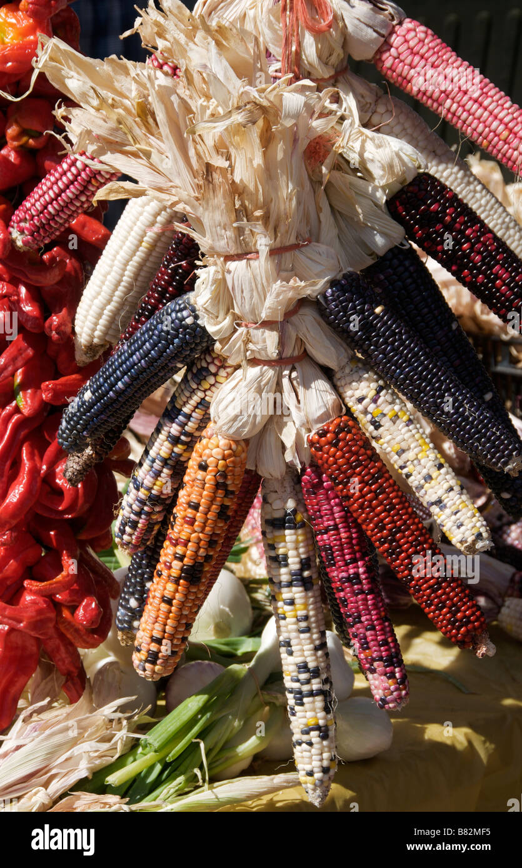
Please tell me the depth of the rubber band @ (270, 251) as seen from the camera. Answer in inches. Answer in JSON.
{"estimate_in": 25.5}
distance camera the dark blue corn cob @ (133, 373)
Answer in inches. Answer in JSON.
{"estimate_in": 26.8}
So how far away from us is the speckled corn cob @ (301, 632) in this picture, in inches? Answer in JSON.
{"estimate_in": 28.2}
Find the distance between the surface at (239, 296) and the dark blue corn cob @ (133, 373). Answer in inches. Answer in JSON.
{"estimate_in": 3.0}
how far away is the pink corn cob @ (355, 590) from the camera in this shot
Answer in inches. Answer in JSON.
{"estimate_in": 27.7}
